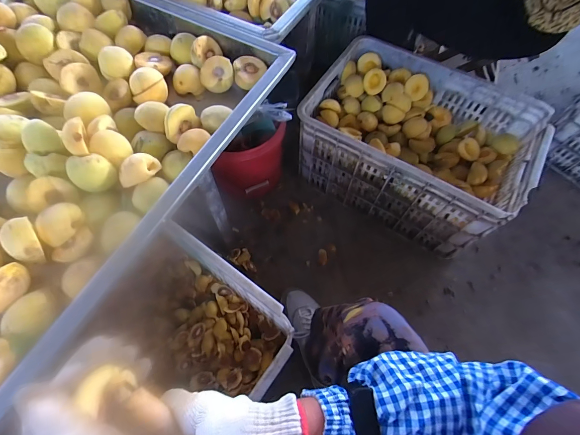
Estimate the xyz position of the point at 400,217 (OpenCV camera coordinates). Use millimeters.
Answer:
(302, 1, 821)

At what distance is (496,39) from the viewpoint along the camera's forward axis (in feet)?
2.743

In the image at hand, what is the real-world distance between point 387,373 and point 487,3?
92.2cm

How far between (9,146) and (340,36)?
38.55 inches

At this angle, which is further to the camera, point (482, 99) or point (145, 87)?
point (482, 99)

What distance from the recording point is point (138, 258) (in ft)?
1.228

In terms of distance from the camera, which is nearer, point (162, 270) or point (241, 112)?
point (241, 112)

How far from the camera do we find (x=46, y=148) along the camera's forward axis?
1.362 feet

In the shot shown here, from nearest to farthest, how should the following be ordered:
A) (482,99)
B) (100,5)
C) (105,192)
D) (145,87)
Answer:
(105,192), (145,87), (100,5), (482,99)

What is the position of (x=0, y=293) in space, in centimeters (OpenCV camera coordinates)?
(-33.9, 8.9, 35.1)

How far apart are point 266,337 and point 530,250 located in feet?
2.675

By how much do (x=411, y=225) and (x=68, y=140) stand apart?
0.765 metres

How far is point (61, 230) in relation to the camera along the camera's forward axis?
0.391 metres

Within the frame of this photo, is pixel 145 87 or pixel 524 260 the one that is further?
pixel 524 260

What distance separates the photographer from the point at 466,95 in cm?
79.6

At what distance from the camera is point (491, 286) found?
0.858m

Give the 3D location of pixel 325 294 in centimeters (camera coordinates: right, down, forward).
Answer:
(9.5, 20.3, 79.6)

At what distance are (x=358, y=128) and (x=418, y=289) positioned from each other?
0.460m

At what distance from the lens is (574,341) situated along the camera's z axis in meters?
0.794

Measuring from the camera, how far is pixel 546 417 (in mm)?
222

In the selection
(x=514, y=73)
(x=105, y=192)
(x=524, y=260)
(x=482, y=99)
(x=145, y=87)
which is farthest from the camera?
(x=514, y=73)

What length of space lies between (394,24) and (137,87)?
2.206 ft

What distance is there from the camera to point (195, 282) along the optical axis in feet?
2.258
